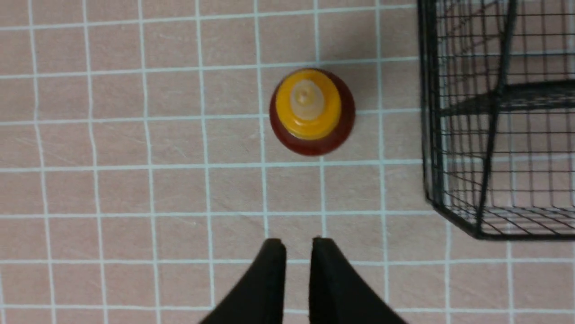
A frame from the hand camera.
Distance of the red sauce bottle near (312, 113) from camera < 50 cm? yes
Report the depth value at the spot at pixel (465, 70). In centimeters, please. The depth is 31.0 cm.
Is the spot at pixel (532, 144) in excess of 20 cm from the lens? yes
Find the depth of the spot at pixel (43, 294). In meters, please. Its depth is about 0.358 m.
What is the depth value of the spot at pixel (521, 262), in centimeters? 31.9 cm, roughly.
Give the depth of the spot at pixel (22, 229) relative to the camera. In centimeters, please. 35.7 cm or so.
